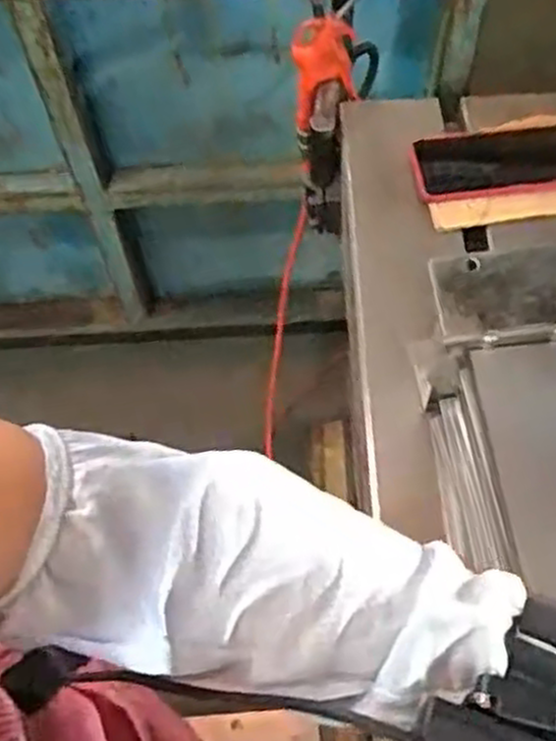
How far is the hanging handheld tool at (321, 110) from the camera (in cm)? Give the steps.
Edge pixels: (321, 15), (331, 233)
Actual size across the view ~ 23.8 cm
Size in the image = sqrt((331 - 321)**2 + (233 - 15)**2) = 218 px
Focal length ~ 790 px
Distance from the camera = focal length * actual size / size in the image = 790 * 23.8 / 218 = 86.2 cm
